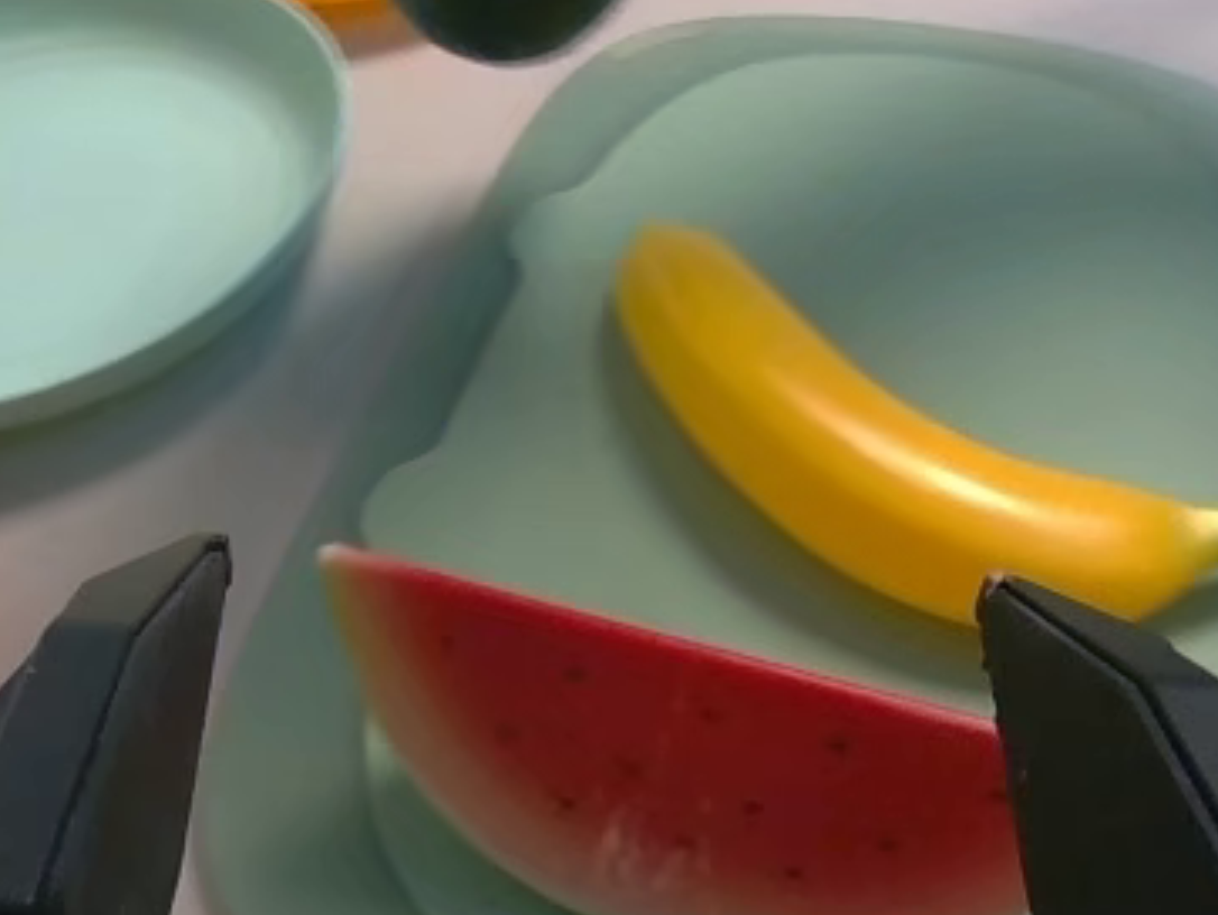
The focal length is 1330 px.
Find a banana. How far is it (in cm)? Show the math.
Location: (893, 496)
Edges: (623, 331), (1175, 596)
Apparent span = √((1175 − 623)² + (596 − 331)²) = 612 px
True span ≈ 12.3 cm
Depth = focal length × true span ÷ apparent span = 1330 × 12.3 ÷ 612 = 26.7 cm
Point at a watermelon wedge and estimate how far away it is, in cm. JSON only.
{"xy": [714, 798], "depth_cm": 19.3}
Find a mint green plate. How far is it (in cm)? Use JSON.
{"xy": [5, 200], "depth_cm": 37.1}
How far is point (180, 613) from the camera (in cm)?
10.9
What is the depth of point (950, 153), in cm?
34.5
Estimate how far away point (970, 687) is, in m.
0.247
